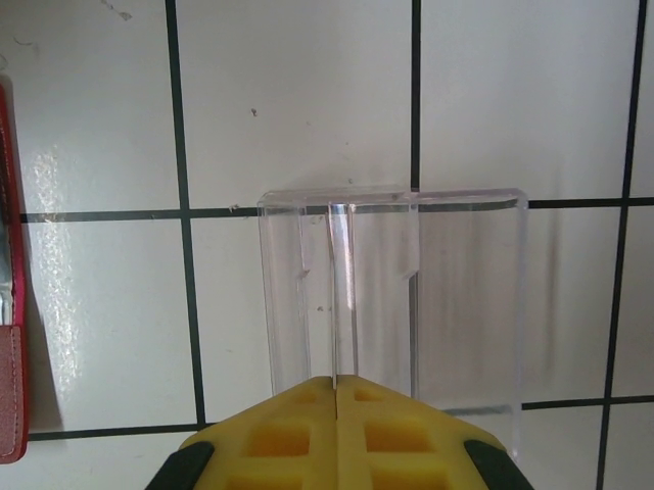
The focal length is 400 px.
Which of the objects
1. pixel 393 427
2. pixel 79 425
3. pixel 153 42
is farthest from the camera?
pixel 79 425

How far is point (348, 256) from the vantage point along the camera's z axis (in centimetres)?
18.0

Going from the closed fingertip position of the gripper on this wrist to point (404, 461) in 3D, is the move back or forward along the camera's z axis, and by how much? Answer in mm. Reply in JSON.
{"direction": "back", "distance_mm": 36}

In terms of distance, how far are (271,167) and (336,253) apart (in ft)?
0.15

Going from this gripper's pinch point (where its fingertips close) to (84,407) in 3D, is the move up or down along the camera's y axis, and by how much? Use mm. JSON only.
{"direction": "down", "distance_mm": 38}

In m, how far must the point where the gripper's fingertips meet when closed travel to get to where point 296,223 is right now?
0.10

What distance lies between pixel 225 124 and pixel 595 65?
163mm

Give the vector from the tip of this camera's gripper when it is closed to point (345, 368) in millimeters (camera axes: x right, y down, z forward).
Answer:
(7, 21, 96)

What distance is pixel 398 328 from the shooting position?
187 mm

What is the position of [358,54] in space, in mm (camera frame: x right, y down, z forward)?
(13, -81, 168)

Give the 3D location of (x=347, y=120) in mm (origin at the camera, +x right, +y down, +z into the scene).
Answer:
(9, -55, 171)

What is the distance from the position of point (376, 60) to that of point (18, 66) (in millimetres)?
144

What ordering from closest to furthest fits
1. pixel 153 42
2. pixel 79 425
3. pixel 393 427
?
pixel 393 427
pixel 153 42
pixel 79 425

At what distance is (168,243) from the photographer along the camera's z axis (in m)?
0.17

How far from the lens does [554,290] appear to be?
19.0cm

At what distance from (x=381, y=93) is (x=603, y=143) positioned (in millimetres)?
104

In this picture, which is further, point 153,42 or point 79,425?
point 79,425

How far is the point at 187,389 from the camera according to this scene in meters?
0.18

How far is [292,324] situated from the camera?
0.18 meters

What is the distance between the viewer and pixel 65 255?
6.76 inches

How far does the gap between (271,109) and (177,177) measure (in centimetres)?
4.9

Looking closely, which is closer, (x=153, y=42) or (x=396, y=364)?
(x=153, y=42)

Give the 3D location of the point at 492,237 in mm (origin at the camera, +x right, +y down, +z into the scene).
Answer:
(75, -5, 184)

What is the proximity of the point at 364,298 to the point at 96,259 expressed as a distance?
11.8cm

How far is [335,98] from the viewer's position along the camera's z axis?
170 millimetres

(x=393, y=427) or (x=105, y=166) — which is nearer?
(x=393, y=427)

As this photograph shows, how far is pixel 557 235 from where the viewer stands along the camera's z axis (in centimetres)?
18.6
